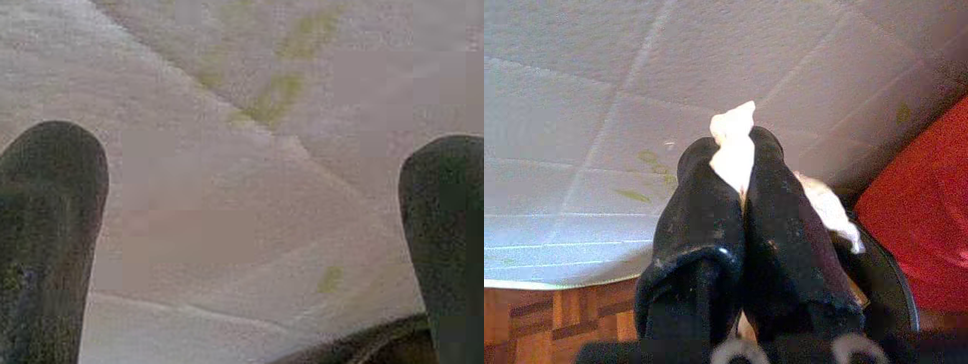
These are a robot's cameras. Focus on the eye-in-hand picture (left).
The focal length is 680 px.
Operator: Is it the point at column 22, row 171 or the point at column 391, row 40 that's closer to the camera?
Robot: The point at column 22, row 171 and the point at column 391, row 40 differ in depth, and the closer of them is the point at column 22, row 171.
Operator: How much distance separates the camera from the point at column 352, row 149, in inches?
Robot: The camera depth at the point at column 352, row 149 is 8.7in.
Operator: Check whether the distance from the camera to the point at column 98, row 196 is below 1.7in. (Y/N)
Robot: N.
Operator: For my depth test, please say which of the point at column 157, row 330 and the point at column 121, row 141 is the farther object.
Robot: Between the point at column 157, row 330 and the point at column 121, row 141, the one lying at greater depth is the point at column 157, row 330.
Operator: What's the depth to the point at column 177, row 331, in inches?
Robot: Measured from the camera, the point at column 177, row 331 is 13.7in away.
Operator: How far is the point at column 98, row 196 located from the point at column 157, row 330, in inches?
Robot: The point at column 98, row 196 and the point at column 157, row 330 sit about 9.6in from each other.
